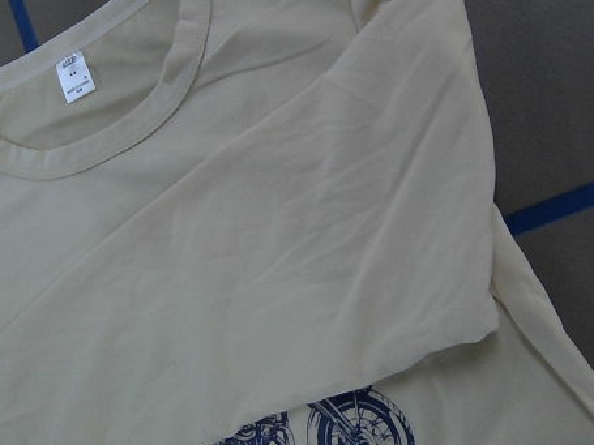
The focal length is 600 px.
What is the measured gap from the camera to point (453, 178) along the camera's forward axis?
10.38 inches

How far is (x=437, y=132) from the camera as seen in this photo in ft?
0.870

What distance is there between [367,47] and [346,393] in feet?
0.543

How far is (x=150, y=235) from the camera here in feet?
1.081

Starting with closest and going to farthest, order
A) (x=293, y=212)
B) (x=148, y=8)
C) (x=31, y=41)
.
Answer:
(x=293, y=212)
(x=148, y=8)
(x=31, y=41)

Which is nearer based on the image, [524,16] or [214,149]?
[524,16]

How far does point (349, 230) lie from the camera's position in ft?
0.958

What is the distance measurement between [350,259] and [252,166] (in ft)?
0.226

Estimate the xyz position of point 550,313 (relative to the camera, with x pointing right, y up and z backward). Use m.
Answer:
(0.108, -0.039, -0.262)

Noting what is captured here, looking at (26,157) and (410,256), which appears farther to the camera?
(26,157)

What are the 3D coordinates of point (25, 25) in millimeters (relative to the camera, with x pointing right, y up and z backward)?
(-165, 120, -359)

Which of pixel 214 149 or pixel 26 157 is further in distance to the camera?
pixel 26 157

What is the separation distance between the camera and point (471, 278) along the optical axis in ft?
0.830

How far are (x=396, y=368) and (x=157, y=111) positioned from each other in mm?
184

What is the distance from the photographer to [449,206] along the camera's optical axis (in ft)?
0.875

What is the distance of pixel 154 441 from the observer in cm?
32.7

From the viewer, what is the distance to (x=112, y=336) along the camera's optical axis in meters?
0.337

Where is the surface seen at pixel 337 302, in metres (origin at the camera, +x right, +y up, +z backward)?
(0.019, -0.038, -0.292)

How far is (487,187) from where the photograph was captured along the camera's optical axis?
0.252 meters

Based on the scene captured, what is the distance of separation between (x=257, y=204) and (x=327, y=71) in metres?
0.075

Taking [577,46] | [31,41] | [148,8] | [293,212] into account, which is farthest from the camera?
[31,41]

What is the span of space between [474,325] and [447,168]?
0.222 ft

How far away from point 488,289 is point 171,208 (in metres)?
0.168
